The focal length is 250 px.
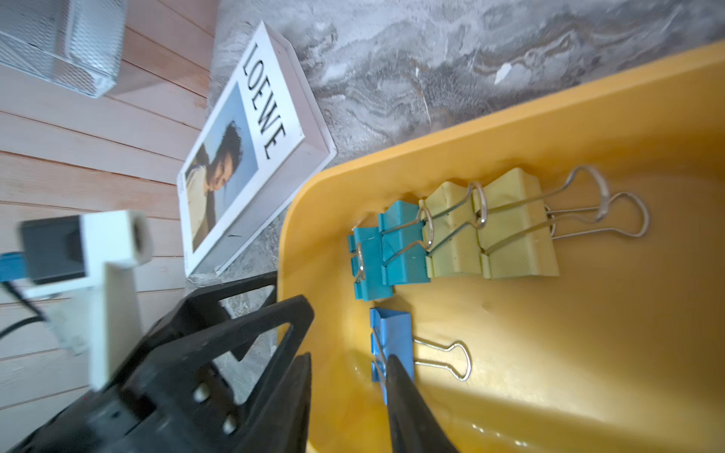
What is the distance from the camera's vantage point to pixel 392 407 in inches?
3.09

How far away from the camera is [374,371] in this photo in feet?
0.615

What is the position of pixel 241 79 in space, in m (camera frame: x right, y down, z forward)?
(-0.125, -0.157, 0.296)

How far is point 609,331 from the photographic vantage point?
0.119 metres

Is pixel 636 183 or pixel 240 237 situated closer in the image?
pixel 636 183

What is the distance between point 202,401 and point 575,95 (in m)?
0.184

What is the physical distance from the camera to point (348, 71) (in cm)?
24.3

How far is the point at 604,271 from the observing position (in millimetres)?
121

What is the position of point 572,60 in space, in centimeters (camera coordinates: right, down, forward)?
(12.3, -8.3, 13.8)

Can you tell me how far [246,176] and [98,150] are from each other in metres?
0.370

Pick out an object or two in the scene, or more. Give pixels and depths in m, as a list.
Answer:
- blue binder clip (392, 333): 0.169 m
- book (243, 156): 0.276 m
- storage box (549, 117): 0.095 m

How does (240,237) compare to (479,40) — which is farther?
(240,237)

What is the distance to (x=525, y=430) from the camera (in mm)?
134

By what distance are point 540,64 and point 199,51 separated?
62.0 cm

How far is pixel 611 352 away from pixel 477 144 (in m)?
0.110

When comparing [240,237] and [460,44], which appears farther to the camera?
[240,237]

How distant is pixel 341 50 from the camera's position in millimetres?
251

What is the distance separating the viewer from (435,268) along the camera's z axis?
6.25 inches
